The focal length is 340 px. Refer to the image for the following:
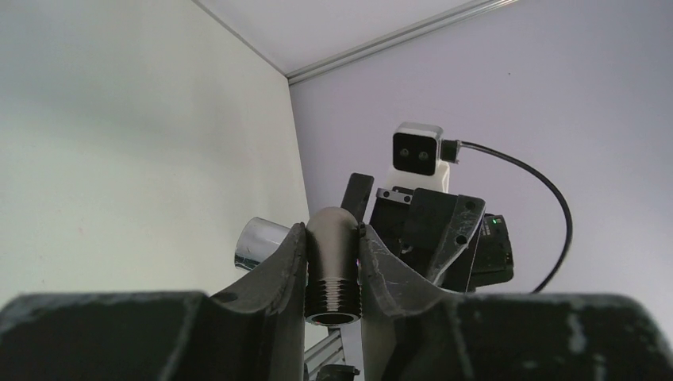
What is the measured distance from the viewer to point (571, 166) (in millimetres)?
762

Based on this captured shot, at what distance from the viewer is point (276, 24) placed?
79.6cm

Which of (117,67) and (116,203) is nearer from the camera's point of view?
(116,203)

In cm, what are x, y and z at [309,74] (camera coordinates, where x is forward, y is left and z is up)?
(100.4, 8.4, 34.6)

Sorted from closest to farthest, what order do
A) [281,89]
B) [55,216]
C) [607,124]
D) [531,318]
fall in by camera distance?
[531,318], [55,216], [607,124], [281,89]

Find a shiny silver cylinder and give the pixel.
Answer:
[258, 242]

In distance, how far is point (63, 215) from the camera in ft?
1.159

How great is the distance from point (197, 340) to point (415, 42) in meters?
1.004

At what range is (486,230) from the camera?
1.110 ft

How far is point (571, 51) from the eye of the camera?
78.8cm

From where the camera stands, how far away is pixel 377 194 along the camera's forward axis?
1.055ft

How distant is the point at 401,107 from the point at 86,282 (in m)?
0.776

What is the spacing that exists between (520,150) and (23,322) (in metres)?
0.903

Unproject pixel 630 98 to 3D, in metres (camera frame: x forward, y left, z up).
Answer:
(0.739, -0.639, 0.203)

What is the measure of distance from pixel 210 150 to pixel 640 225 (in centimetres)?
87.6

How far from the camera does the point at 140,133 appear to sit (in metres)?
0.467

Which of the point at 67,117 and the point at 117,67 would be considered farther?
the point at 117,67

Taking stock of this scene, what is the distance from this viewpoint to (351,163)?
3.080 ft
